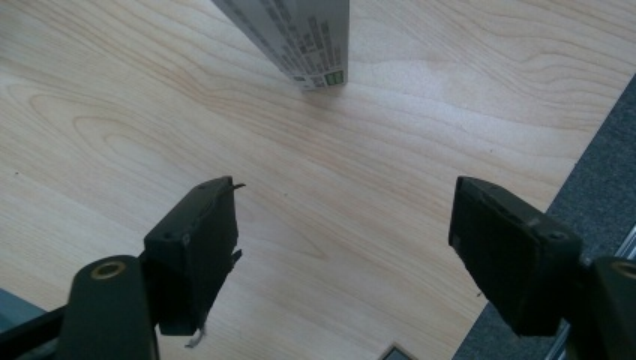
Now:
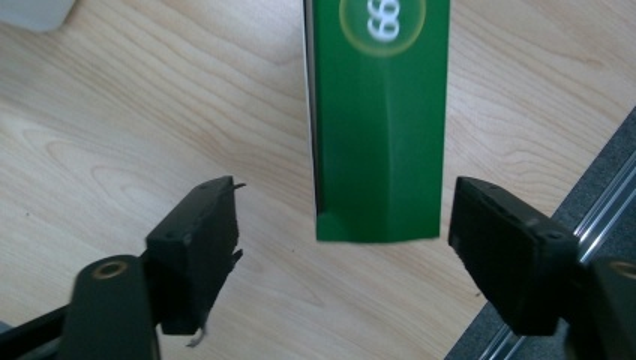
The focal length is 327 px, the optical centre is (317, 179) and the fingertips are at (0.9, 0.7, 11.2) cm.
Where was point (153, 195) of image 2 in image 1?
[135, 143]
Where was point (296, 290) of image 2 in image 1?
[293, 241]
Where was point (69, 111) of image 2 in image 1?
[48, 61]
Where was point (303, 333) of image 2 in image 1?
[307, 292]
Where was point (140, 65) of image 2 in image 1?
[111, 5]
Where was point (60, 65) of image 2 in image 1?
[36, 14]
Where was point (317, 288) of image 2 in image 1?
[317, 238]
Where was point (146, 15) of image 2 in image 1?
out of view
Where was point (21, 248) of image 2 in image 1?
[13, 209]
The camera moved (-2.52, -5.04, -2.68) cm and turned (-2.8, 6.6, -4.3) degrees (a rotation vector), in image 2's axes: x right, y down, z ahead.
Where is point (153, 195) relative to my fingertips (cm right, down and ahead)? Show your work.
Match in image 1: (135, 143)
Lens distortion: small
Without the rotation = (135, 143) rotated by (2.8, -6.6, 4.3) degrees = (85, 107)
Parallax in y = 107 - 195 = -88 px
Pixels from centre = 107 - 179 = -72 px
Depth = (focal length · move down - pixels from centre · move ahead) / parallax = (327 · (-5.04) - (-72) · (-2.68)) / (-88) = (-1648.08 - 192.96) / (-88) = -1841.04 / (-88) = 20.9 cm
Right of the camera = (x - centre x) · depth / focal length = (153 - 317) · 20.9 / 327 = -10.5 cm
Down from the camera = (y - centre y) · depth / focal length = (195 - 179) · 20.9 / 327 = 1.0 cm
Offset = (right, down, depth) - fingertips = (-10.5, 1.0, 20.9) - (0.9, 0.7, 11.2) = (-11.4, 0.3, 9.7) cm
Would the fingertips close on that exact spot? no
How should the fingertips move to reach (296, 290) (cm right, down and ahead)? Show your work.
Match in image 1: (293, 241)
Lens distortion: small
Without the rotation = (293, 241) rotated by (2.8, -6.6, 4.3) degrees = (251, 222)
Parallax in y = 222 - 290 = -68 px
Pixels from centre = 222 - 179 = 43 px
Depth = (focal length · move down - pixels from centre · move ahead) / parallax = (327 · (-5.04) - 43 · (-2.68)) / (-68) = (-1648.08 - (-115.24)) / (-68) = -1532.84 / (-68) = 22.5 cm
Right of the camera = (x - centre x) · depth / focal length = (296 - 317) · 22.5 / 327 = -1.4 cm
Down from the camera = (y - centre y) · depth / focal length = (290 - 179) · 22.5 / 327 = 7.6 cm
Offset = (right, down, depth) - fingertips = (-1.4, 7.6, 22.5) - (0.9, 0.7, 11.2) = (-2.3, 6.9, 11.3) cm
Would the fingertips close on that exact spot? no
